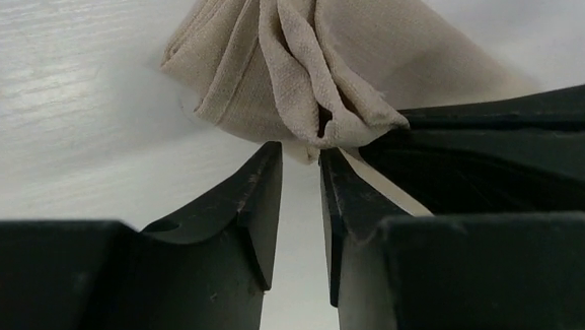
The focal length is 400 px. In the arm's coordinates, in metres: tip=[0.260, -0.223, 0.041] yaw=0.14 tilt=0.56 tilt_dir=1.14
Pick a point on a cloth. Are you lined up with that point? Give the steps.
Cloth: at (305, 46)
Going straight down, the gripper lands at: (284, 123)
Offset right in the picture: about 0.003 m
Offset up in the picture: about 0.040 m
Picture right, in the arm's axes = (cos(yaw), sin(yaw)) = (cos(0.14), sin(0.14)) = (0.990, 0.140)
Picture up, in the arm's axes = (-sin(yaw), cos(yaw)) = (-0.140, 0.990)
Move = offset right * picture right + offset up * picture up = 0.003 * (0.990, 0.140) + 0.040 * (-0.140, 0.990) = (-0.003, 0.040) m
Target = tip + move = (0.260, -0.223) + (-0.003, 0.040) = (0.257, -0.183) m
Length of the move = sqrt((-0.003)^2 + 0.040^2) = 0.040 m
Lined up (within 0.02 m)? 0.040 >= 0.02, so no
